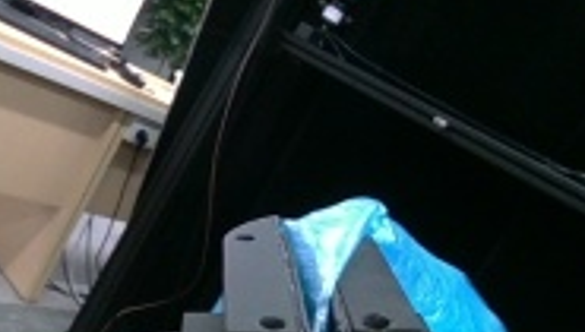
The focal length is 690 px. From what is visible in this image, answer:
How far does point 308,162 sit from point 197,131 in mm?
269

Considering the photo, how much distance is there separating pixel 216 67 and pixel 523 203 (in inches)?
30.04

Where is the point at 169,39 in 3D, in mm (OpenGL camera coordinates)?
(-607, 609, -3386)

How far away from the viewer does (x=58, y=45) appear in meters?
1.937

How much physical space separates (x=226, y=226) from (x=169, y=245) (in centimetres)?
14.7

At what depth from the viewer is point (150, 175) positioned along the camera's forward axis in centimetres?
168.5

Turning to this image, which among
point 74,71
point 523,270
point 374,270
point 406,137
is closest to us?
point 374,270

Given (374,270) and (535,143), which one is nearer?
(374,270)

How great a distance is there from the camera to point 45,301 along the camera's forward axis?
2.096 m

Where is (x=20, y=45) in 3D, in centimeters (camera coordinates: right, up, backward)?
(-68.4, 30.0, -170.7)

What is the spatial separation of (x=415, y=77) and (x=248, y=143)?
1.340 ft

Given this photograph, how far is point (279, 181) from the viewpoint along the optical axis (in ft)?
5.312

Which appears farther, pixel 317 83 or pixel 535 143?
pixel 317 83

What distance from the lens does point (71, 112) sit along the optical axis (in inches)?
73.91

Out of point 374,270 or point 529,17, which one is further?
point 529,17

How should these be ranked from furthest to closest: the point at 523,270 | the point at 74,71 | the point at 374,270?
the point at 74,71 > the point at 523,270 > the point at 374,270

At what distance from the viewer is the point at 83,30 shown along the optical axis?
2.158 m

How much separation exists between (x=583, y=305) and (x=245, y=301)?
123.0 centimetres

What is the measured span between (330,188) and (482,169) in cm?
33.8

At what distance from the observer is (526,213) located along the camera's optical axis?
1276mm

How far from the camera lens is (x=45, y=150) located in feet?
6.164

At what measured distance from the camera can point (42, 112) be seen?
1812mm

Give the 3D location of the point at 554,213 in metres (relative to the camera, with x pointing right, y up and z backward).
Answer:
(0.459, -0.087, -1.249)
